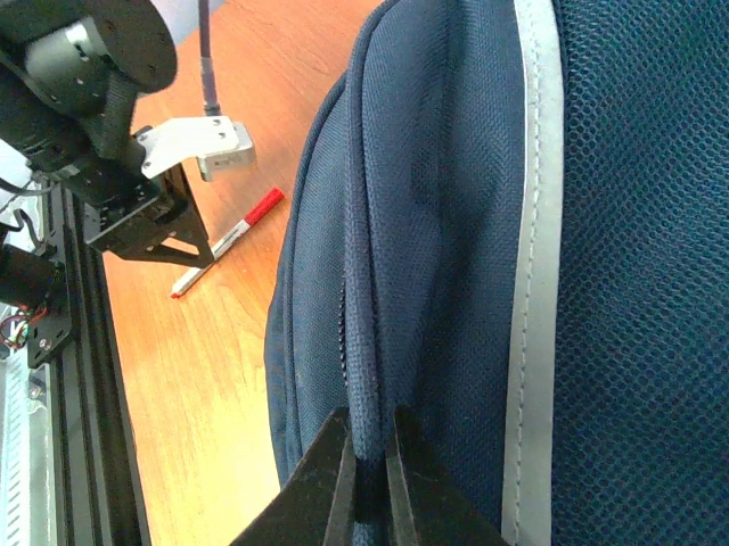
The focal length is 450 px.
Between the spot at (x=571, y=60) and the spot at (x=224, y=257), which is nearer the lens?
Answer: spot at (x=571, y=60)
Please compare the spot at (x=566, y=507) and the spot at (x=253, y=213) and say which is nearer to the camera.
Answer: spot at (x=566, y=507)
what is distance of the spot at (x=441, y=378) to the camera
[centimetres] Roughly is fine.
Answer: 12
Find the distance between the spot at (x=566, y=507) and the spot at (x=253, y=213). [centimetres] Roughly is fine.
Answer: 35
what depth is the spot at (x=517, y=419) at
[centimetres] Roughly is fine.
Answer: 11
Please tell me the depth of the spot at (x=630, y=206) as seen from the camera. [centimetres] Roughly is fine.
Answer: 11
